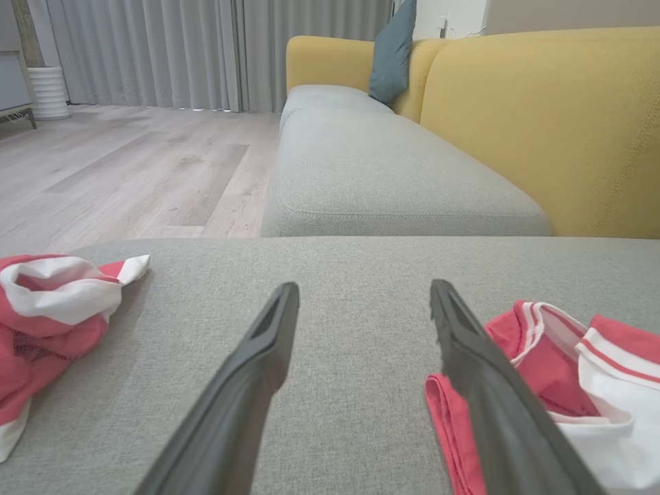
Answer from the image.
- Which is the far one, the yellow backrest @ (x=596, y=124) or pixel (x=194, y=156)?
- pixel (x=194, y=156)
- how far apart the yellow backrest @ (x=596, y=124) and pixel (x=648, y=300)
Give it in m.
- 0.44m
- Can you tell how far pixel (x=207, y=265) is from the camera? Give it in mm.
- 353mm
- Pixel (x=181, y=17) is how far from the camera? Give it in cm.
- 311cm
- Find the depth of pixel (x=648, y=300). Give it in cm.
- 29cm
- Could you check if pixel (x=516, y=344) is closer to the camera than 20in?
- yes
